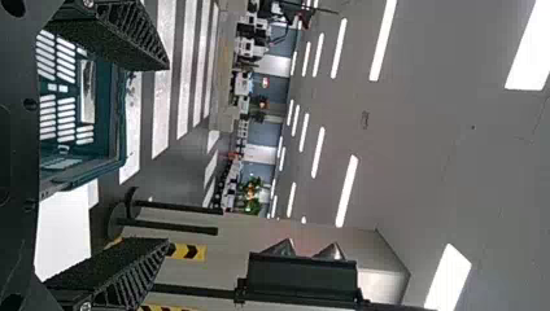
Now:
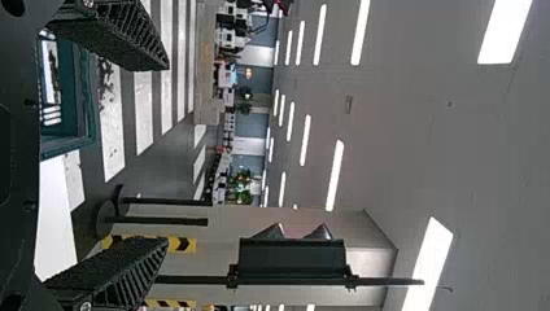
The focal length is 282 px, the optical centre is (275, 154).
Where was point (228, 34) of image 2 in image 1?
[248, 43]
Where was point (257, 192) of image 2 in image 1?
[265, 201]
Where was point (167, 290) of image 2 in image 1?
[175, 300]
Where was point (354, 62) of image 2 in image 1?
[373, 78]
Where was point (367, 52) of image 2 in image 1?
[387, 69]
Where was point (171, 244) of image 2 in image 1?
[179, 250]
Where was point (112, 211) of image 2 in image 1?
[124, 214]
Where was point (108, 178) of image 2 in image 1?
[122, 180]
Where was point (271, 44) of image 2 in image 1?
[289, 55]
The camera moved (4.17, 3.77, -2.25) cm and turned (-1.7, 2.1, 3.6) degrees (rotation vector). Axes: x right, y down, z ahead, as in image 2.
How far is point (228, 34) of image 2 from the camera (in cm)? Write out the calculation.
Same point in image 1: (248, 43)
Lens distortion: small
With the camera's turn undone = (248, 43) rotated by (1.7, -2.1, -3.6) degrees = (230, 35)
Disparity in x = 230 - 228 = 2 px, too small to triangulate
Depth by eye ≈ 854.2 cm
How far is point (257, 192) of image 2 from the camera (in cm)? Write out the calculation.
Same point in image 1: (265, 201)
Lens distortion: small
With the camera's turn undone = (265, 201) rotated by (1.7, -2.1, -3.6) degrees = (257, 193)
Disparity in y = 193 - 192 = 1 px, too small to triangulate
Depth by eye ≈ 1334.1 cm
